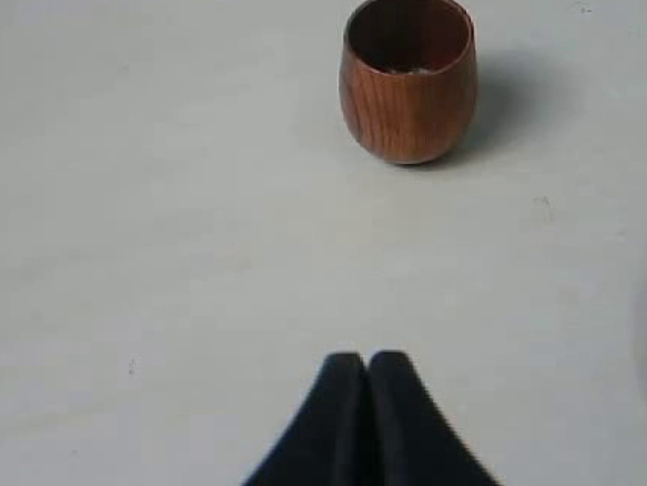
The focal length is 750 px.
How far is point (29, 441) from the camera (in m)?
0.34
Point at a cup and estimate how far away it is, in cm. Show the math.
Pixel: (388, 108)
Edge pixels: (340, 76), (476, 76)
Apparent size = 476 − 340 = 136 px
Physical size ≈ 6.9 cm
Distance from the camera = focal length × physical size / apparent size = 750 × 6.9 / 136 = 38.1 cm
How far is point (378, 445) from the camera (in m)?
0.09
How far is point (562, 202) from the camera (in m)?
0.41
